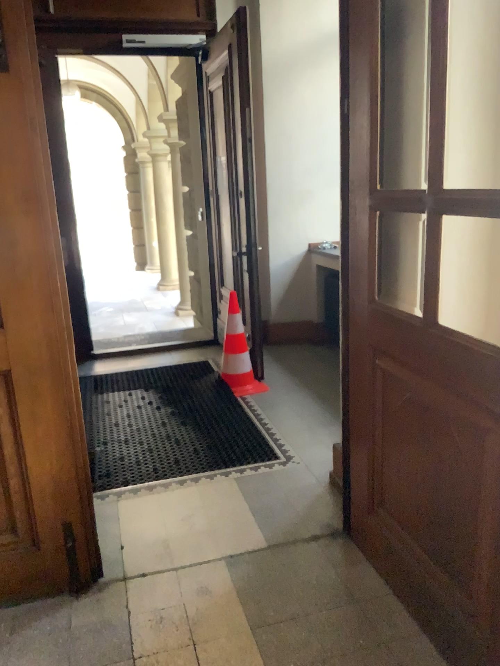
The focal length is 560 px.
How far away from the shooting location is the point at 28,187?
5.86 feet

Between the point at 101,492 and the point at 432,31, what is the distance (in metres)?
2.38

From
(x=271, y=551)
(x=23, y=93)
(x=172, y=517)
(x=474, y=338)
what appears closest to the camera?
(x=474, y=338)

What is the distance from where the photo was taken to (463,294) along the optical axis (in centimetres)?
199

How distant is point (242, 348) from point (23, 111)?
2694 mm

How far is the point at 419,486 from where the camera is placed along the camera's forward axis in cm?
179

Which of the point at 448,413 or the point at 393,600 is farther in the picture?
the point at 393,600

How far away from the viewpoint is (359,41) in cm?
192

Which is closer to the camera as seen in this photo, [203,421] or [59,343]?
[59,343]

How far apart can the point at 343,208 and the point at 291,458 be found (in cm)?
155

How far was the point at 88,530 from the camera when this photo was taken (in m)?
2.14

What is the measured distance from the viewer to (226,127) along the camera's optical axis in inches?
169

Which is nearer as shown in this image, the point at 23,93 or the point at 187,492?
the point at 23,93

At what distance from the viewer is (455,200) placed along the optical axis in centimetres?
142

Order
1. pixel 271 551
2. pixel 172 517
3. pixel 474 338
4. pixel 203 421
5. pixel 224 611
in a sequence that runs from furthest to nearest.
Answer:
pixel 203 421 → pixel 172 517 → pixel 271 551 → pixel 224 611 → pixel 474 338

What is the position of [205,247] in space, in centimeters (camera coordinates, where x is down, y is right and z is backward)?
(-68, -38, -486)

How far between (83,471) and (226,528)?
2.47 feet

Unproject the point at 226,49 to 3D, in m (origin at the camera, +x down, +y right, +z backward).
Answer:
(-2.04, -0.16, -4.12)

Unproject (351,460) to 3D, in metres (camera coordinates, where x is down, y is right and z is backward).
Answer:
(0.55, 0.42, -2.29)

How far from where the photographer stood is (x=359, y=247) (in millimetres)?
2115

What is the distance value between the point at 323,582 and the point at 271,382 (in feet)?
7.35

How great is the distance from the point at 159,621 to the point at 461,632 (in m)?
1.01

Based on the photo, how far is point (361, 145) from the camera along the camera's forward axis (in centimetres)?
203
